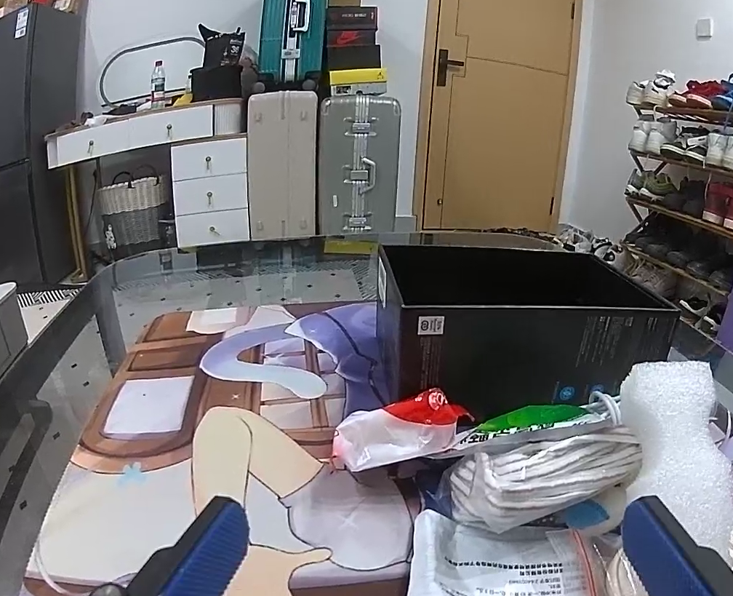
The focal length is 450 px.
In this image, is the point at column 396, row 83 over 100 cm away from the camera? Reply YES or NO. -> YES
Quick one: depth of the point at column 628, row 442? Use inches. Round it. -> roughly 6 in
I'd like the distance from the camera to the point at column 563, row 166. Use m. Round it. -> roughly 2.54 m
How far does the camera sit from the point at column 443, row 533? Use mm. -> roughly 164 mm
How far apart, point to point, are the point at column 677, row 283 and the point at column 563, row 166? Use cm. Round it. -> roughly 126 cm
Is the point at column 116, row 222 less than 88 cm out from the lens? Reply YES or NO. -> NO
